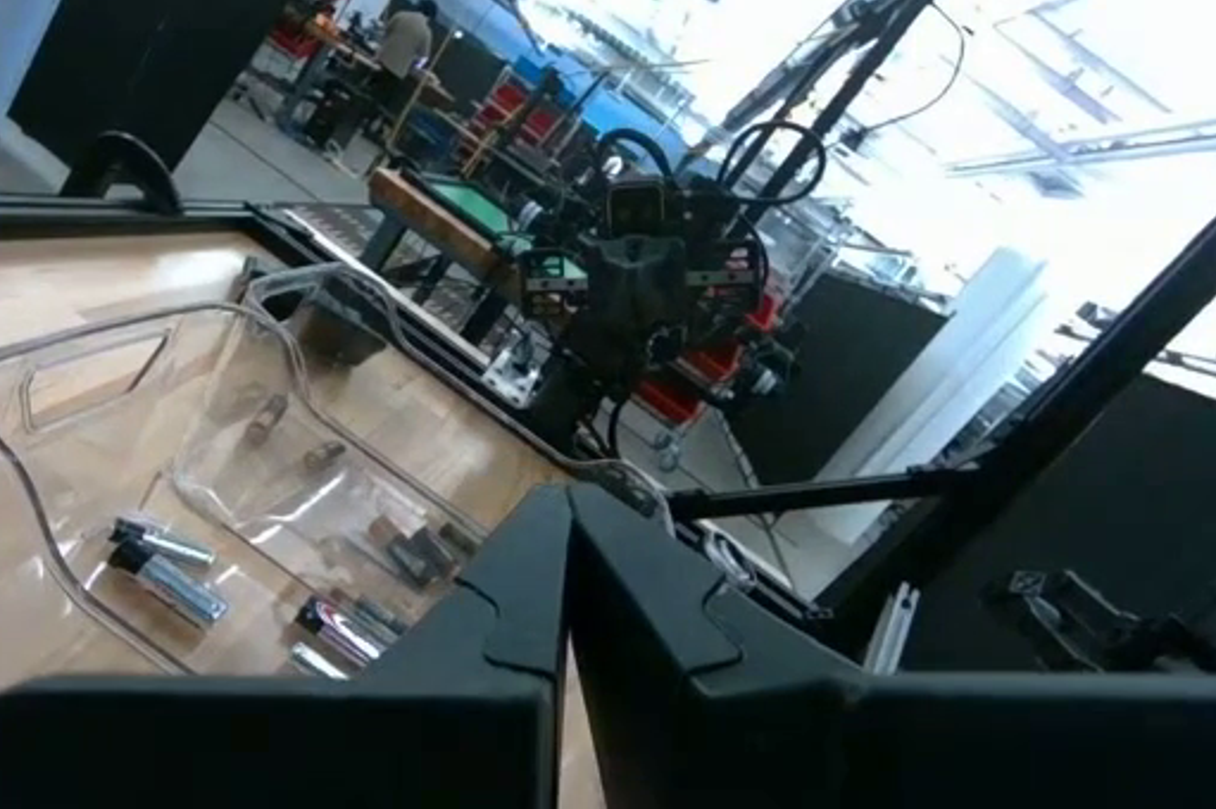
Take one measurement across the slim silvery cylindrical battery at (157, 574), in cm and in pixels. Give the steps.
Actual size ≈ 5.1 cm
Opposite edges: (120, 547), (218, 619)
Size in pixels = √((218 - 120)² + (619 - 547)²) = 122 px
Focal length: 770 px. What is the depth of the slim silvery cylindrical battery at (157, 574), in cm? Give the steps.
Distance = focal length · actual size / size in pixels = 770 · 5.1 / 122 = 32.2 cm
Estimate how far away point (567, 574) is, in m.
0.078
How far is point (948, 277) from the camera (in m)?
4.472
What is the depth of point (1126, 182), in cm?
396.1
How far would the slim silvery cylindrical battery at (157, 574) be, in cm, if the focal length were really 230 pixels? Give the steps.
Distance = focal length · actual size / size in pixels = 230 · 5.1 / 122 = 9.6 cm
